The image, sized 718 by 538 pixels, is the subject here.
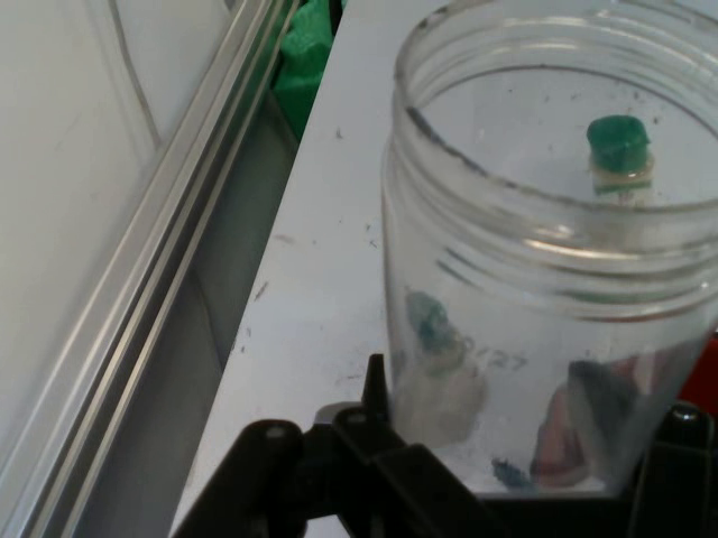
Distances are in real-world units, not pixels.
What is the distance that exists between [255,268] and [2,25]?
454 mm

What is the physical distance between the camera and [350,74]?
685 millimetres

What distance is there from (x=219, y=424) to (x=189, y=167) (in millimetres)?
316

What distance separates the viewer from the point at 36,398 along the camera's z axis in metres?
0.553

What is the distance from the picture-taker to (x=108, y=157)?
67.8 centimetres

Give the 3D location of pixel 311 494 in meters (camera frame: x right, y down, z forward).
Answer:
(-0.009, 0.045, 0.135)

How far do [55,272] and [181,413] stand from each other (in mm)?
240

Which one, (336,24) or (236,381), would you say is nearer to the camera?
(236,381)

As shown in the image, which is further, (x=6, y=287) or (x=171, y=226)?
(x=171, y=226)

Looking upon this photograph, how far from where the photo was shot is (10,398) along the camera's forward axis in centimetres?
54.9

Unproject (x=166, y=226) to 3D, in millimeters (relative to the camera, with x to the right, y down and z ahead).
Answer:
(-181, -41, 641)

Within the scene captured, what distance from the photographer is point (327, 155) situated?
24.34 inches

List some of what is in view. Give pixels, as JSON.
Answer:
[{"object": "jar", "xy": [550, 248]}]

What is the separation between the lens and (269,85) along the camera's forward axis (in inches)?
34.41

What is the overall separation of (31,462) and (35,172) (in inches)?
9.68

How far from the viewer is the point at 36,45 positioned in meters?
0.602

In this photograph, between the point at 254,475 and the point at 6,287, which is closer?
the point at 254,475

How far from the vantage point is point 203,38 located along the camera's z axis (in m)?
0.842
